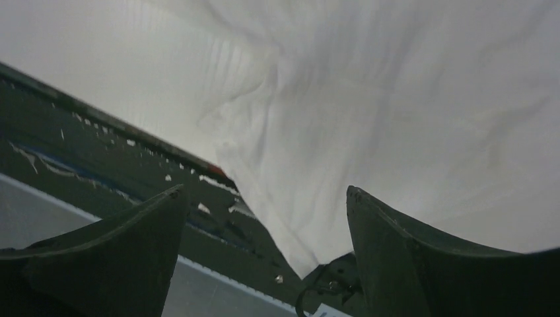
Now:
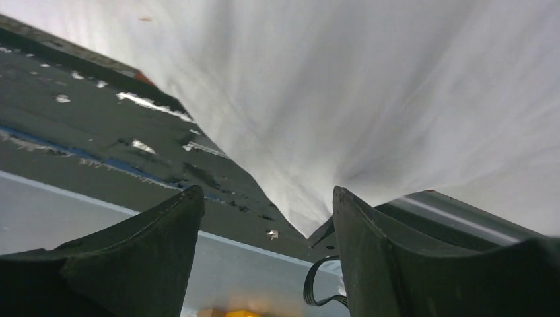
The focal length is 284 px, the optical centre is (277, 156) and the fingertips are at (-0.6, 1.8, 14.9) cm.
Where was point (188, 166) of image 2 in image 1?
[228, 223]
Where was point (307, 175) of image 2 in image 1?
[302, 231]
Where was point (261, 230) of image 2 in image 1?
[271, 276]
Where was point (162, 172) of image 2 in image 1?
[211, 226]
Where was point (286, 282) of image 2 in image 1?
out of view
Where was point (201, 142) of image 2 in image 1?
[240, 207]
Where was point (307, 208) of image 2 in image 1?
[302, 255]
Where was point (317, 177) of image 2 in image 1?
[309, 233]
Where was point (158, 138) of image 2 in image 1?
[214, 203]
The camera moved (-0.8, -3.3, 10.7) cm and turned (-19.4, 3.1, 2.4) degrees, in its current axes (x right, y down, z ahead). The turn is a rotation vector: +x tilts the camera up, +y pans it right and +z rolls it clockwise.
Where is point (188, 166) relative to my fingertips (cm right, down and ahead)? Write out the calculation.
Match in image 1: (228, 223)
Lens distortion: small
With the camera's turn undone = (228, 223) rotated by (19.4, -3.1, -2.4) degrees = (214, 128)
Parallax in y = 128 − 166 = -38 px
Pixels from centre = 128 − 156 = -28 px
Depth = (focal length × move down − pixels from centre × move ahead) / parallax = (284 × (-3.3) − (-28) × 10.7) / (-38) = (-937.2 − (-299.6)) / (-38) = -637.6 / (-38) = 16.8 cm
Right of the camera = (x − centre x) × depth / focal length = (188 − 277) × 16.8 / 284 = -5.3 cm
Down from the camera = (y − centre y) × depth / focal length = (166 − 156) × 16.8 / 284 = 0.6 cm
From the fingertips = (right, down, depth) − fingertips = (-5.3, 0.6, 16.8) − (-0.6, 1.8, 14.9) = (-4.7, -1.2, 1.9) cm
Between the fingers? no
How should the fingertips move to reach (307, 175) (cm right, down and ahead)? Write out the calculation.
Match in image 1: (302, 231)
Lens distortion: small
With the camera's turn undone = (302, 231) rotated by (19.4, -3.1, -2.4) degrees = (287, 132)
Parallax in y = 132 − 175 = -43 px
Pixels from centre = 132 − 156 = -24 px
Depth = (focal length × move down − pixels from centre × move ahead) / parallax = (284 × (-3.3) − (-24) × 10.7) / (-43) = (-937.2 − (-256.8)) / (-43) = -680.4 / (-43) = 15.8 cm
Right of the camera = (x − centre x) × depth / focal length = (307 − 277) × 15.8 / 284 = 1.7 cm
Down from the camera = (y − centre y) × depth / focal length = (175 − 156) × 15.8 / 284 = 1.1 cm
From the fingertips = (right, down, depth) − fingertips = (1.7, 1.1, 15.8) − (-0.6, 1.8, 14.9) = (2.3, -0.7, 0.9) cm
Between the fingers? maybe
